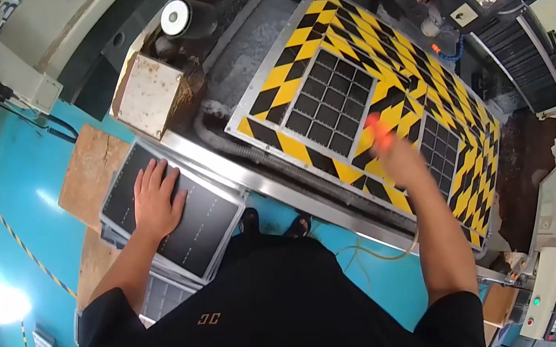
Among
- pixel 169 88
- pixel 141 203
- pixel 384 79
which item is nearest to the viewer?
pixel 169 88

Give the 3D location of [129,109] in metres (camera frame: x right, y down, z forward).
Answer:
(-0.274, -0.111, 0.374)

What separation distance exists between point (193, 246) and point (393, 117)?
60.3 centimetres

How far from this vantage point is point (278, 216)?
1339 mm

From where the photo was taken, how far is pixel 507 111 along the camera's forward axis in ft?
2.75

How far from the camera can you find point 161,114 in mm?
381

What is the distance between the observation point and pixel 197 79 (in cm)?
47.1

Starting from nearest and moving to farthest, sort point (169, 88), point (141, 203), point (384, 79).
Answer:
point (169, 88) < point (141, 203) < point (384, 79)

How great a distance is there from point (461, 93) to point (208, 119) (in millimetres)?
902

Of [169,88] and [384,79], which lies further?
[384,79]

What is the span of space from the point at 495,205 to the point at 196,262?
1.23 m

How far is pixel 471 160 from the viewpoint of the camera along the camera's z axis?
0.67 meters

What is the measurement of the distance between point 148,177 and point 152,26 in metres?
0.29

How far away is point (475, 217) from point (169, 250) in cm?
95.3

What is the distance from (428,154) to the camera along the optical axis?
625 mm

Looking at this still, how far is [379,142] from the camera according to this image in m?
0.45

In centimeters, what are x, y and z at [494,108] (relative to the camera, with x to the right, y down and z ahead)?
(111.7, -30.7, 84.5)

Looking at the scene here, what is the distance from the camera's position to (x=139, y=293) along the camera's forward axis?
33.4cm

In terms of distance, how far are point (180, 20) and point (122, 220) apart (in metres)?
0.41

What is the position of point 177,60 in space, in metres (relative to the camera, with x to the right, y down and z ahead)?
(-0.210, -0.227, 0.430)

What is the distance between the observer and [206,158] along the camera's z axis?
41.7cm
